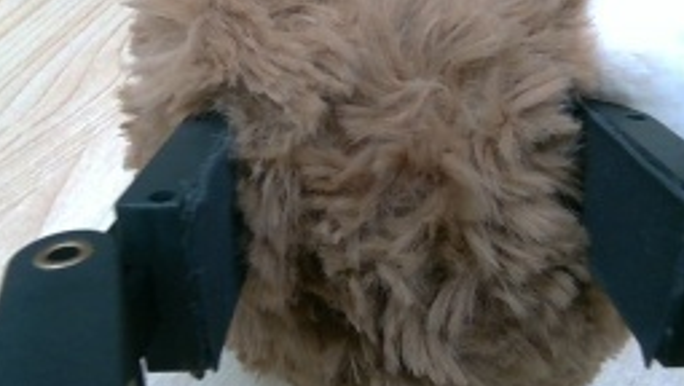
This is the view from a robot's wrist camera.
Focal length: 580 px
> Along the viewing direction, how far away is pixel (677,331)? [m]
The depth is 0.076 m.
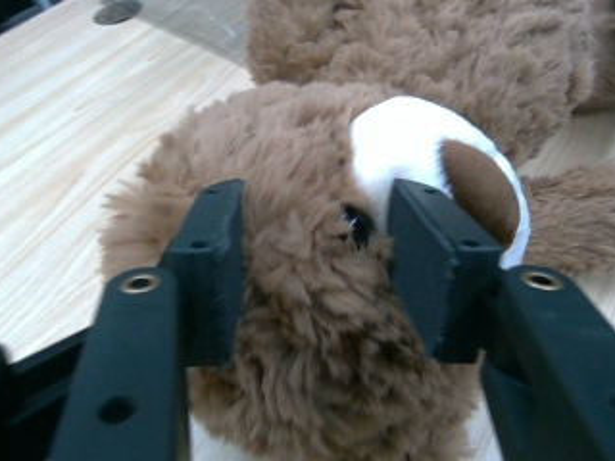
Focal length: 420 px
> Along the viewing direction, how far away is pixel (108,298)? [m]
The depth is 0.067 m.
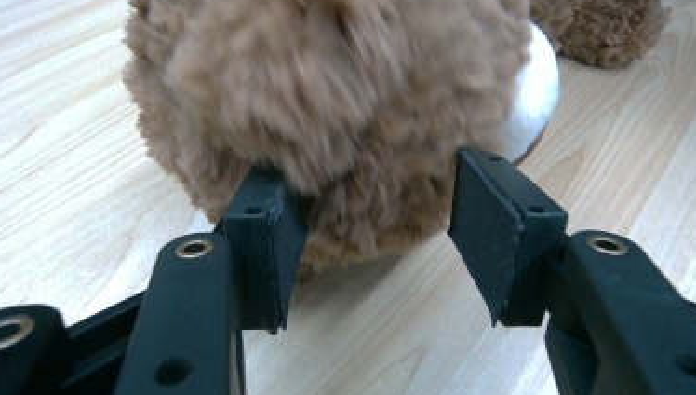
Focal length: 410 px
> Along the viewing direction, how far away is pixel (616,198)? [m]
The depth is 0.201 m.
